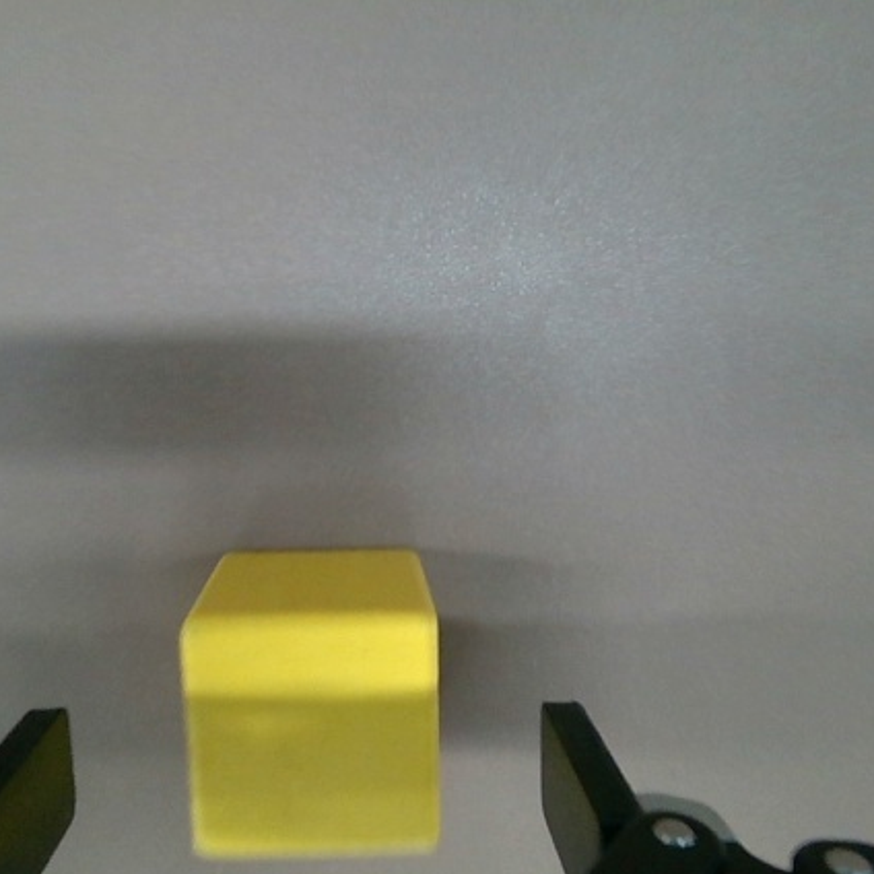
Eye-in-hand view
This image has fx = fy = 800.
The block near x=306, y=644 sits 15.4 cm from the camera.
In the end effector frame, the vertical misalignment between the approach axis and the block near x=306, y=644 is 1.9 cm up.
